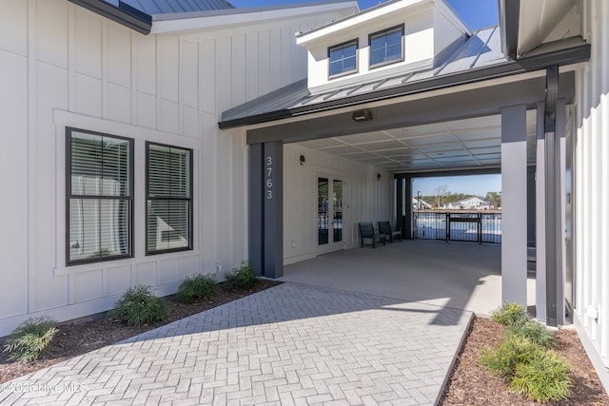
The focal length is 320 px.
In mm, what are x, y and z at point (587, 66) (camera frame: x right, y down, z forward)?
(2915, -1411, 3318)

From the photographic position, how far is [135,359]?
3.09m

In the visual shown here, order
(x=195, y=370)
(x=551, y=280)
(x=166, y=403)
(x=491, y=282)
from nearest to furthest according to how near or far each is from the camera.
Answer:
1. (x=166, y=403)
2. (x=195, y=370)
3. (x=551, y=280)
4. (x=491, y=282)

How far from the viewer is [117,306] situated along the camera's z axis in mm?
4215

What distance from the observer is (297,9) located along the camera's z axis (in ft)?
27.3

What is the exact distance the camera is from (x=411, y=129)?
20.8 feet

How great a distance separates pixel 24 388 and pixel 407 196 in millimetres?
13400

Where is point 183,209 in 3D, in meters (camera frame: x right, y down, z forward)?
(-2.11, 0.12, 5.60)

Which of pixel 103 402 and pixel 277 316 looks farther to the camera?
pixel 277 316

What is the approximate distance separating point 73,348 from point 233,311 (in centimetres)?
183

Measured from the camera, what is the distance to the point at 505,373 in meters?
2.65

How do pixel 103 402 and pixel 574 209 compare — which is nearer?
pixel 103 402

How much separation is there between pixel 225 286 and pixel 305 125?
320cm

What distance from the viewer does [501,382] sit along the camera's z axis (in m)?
2.65

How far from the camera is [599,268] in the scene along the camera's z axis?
2.95m

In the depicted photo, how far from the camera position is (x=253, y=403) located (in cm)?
241

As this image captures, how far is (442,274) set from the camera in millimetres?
6777

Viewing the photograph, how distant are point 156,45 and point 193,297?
4091 mm

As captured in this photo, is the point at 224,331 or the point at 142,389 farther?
the point at 224,331

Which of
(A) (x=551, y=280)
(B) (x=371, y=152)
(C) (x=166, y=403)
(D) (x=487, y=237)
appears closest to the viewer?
(C) (x=166, y=403)

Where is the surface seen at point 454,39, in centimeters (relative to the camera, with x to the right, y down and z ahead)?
(321, -350, 689)

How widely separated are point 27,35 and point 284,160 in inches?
202

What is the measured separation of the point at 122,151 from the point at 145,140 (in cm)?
39
